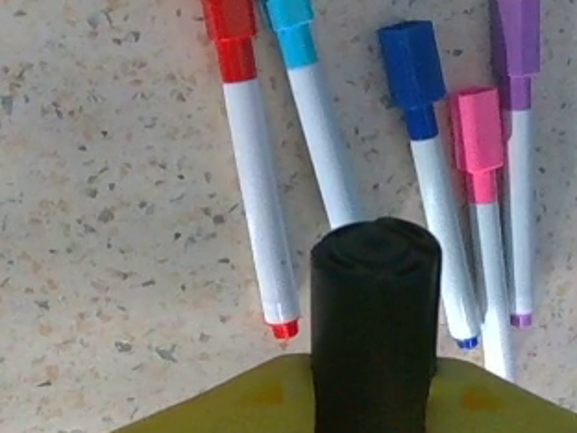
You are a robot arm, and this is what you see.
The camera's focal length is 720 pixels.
Operator: Right or left? Which way must the dark blue cap at (405, 41) be moved for it to appear horizontally centred in the photo?
Robot: left
Operator: Would the gripper, opening to 3 cm, be too small for the pink cap at (476, 111)? Reply YES or NO.
Robot: NO
Operator: Is the measured width of the dark blue cap at (405, 41) above 3.3 cm? Reply YES or NO.
Robot: NO
Operator: Which direction on screen, down or up, brings the dark blue cap at (405, 41) to the pink cap at (476, 111)?
Robot: down
